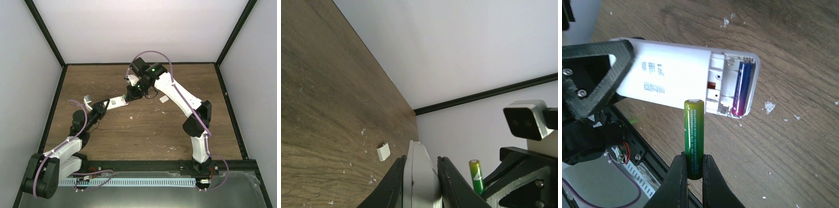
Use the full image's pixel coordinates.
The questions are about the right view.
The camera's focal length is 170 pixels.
Input: How much jaw opening does the green battery at (694, 136) require?
Output: Around 1.0 centimetres.
Input: Report the point-to-point distance between the green battery at (694, 136) and the purple battery at (741, 88).
Output: Around 5.9 centimetres.
Input: Report the depth value at the green battery at (694, 136).
Output: Around 8.7 centimetres.
